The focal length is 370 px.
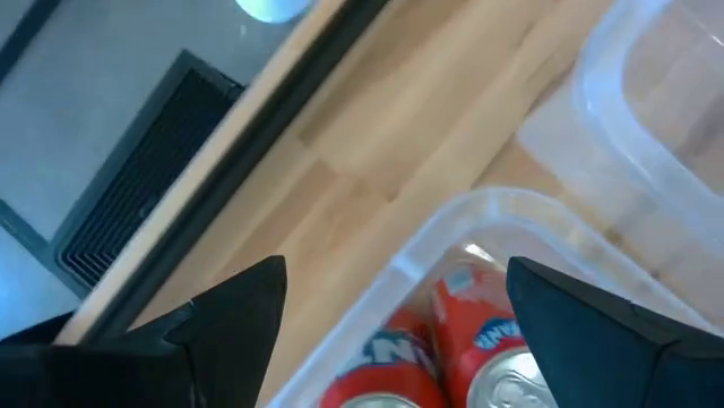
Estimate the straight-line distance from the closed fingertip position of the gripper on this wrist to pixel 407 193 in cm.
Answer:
16.8

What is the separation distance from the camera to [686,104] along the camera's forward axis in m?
0.252

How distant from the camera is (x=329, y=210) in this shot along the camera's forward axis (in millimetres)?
279

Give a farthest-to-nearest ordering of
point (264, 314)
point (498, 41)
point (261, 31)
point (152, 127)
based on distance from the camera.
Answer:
point (261, 31) → point (152, 127) → point (498, 41) → point (264, 314)

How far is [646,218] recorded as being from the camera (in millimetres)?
259

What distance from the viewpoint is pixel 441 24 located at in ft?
0.859

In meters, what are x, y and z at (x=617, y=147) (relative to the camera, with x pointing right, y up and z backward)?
(0.179, 0.042, -0.258)

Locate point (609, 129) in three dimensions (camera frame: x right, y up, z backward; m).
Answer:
(0.173, 0.055, -0.257)

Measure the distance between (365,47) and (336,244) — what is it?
14.8cm

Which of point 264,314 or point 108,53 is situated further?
point 108,53

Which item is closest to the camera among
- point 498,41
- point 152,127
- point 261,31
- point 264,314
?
point 264,314

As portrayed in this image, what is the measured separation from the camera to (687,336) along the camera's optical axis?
0.202ft

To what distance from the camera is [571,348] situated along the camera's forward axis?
3.09 inches

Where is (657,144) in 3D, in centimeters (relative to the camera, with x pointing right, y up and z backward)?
(20.6, 4.4, -25.5)

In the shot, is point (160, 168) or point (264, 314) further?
point (160, 168)

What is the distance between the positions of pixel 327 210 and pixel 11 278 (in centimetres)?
154.4

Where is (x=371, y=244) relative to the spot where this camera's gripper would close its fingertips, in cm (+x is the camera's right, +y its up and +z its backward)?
(-0.5, -0.9, -16.8)

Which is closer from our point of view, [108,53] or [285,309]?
[285,309]

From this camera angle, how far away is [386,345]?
201 millimetres

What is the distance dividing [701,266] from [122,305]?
0.429 m

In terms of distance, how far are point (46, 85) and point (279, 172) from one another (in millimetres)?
1347

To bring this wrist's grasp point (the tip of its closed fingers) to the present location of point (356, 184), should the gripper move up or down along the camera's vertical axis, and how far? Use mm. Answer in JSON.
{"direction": "up", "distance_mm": 36}

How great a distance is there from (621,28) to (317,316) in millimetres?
302

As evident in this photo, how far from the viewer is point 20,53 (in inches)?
45.62

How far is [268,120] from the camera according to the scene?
0.884 ft

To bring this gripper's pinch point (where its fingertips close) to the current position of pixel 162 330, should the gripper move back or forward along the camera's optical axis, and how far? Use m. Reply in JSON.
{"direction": "back", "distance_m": 0.047}

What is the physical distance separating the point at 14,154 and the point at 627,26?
1.634 m
